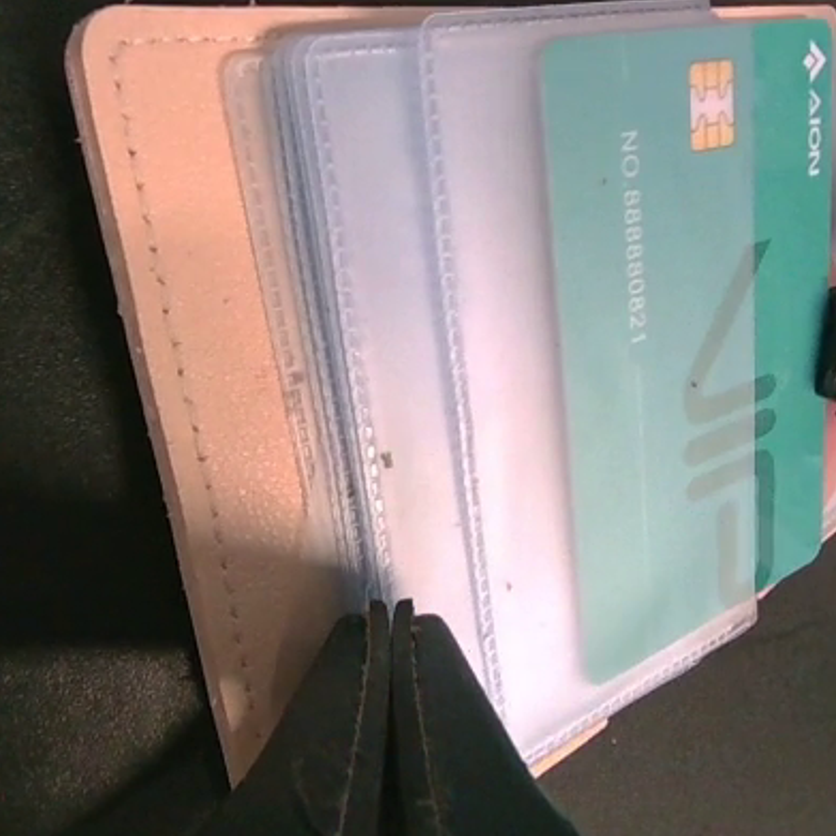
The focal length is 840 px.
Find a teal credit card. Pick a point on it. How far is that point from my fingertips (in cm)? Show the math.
Where the fingertips would meet: at (390, 658), depth ≈ 9.6 cm
Teal credit card: at (689, 137), depth ≈ 10.9 cm
Forward = object depth − fingertip depth = 10.9 − 9.6 = 1.3 cm
Right of the fingertips ≈ 3.9 cm
Down from the fingertips ≈ -6.3 cm
Total distance = √(forward² + right² + down²) = √(1.3² + 3.9² + (-6.3)²) = 7.5 cm
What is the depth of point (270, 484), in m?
0.087
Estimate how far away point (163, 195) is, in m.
0.079
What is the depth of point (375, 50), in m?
0.085
